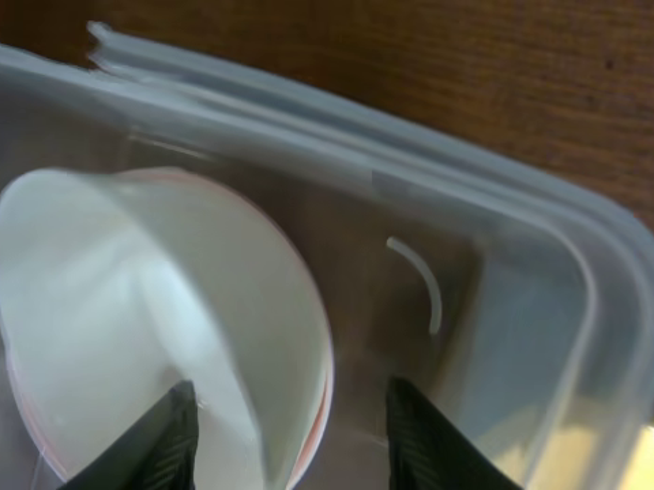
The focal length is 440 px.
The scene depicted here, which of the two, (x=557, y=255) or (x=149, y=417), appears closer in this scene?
(x=149, y=417)

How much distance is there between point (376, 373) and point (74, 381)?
0.112 metres

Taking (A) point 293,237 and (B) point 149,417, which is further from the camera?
(A) point 293,237

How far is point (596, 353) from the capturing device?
163mm

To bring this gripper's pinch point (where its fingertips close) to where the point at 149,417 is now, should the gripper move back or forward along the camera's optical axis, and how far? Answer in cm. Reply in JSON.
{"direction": "back", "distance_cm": 2.2}

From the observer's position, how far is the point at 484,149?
16.8 cm

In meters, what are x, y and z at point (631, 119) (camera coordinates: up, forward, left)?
(0.043, 0.159, -0.102)

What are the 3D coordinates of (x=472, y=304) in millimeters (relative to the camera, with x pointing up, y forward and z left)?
(-22, 170, -53)

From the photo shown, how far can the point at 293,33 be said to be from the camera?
179 millimetres

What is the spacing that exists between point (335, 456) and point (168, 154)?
0.483 ft

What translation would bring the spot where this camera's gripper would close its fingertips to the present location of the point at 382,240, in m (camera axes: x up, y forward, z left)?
(0.036, 0.081, -0.031)

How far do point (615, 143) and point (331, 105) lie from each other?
0.100 m

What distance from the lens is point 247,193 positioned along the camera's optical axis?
18.3 centimetres

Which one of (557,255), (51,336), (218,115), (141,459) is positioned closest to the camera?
(141,459)

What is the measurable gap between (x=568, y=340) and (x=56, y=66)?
9.81 inches

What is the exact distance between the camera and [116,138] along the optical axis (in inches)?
7.67

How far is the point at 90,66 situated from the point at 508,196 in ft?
0.626

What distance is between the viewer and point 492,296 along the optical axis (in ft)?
0.552

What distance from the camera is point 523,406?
0.168m

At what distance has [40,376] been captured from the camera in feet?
0.470

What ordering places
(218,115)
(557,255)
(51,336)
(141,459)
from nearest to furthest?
(141,459)
(51,336)
(557,255)
(218,115)

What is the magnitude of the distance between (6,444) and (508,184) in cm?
27.1

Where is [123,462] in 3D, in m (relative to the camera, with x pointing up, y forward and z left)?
(-0.031, 0.059, 0.029)

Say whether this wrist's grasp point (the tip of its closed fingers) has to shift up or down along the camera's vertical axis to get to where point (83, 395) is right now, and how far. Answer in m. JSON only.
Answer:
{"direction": "down", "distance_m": 0.019}

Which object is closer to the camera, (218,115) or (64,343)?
(64,343)

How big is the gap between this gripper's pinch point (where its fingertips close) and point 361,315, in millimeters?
87

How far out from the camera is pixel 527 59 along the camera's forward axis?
164mm
